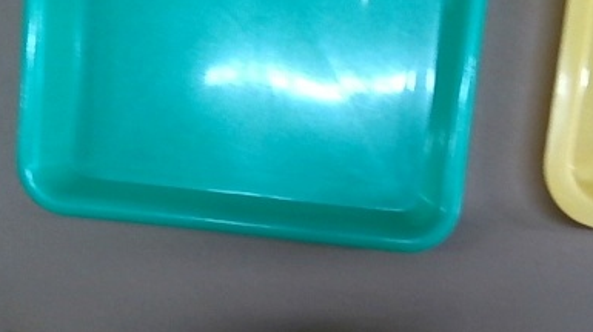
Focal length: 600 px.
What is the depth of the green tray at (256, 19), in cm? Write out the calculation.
True span ≈ 25.0 cm
Opposite edges: (25, 32), (477, 50)
Span in pixels = √((477 − 25)² + (50 − 32)²) = 452 px
Distance from the camera = focal length × true span ÷ span in pixels = 600 × 25.0 ÷ 452 = 33.2 cm
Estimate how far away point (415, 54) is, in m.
0.35
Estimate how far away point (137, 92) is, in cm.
35.3
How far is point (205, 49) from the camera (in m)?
0.35
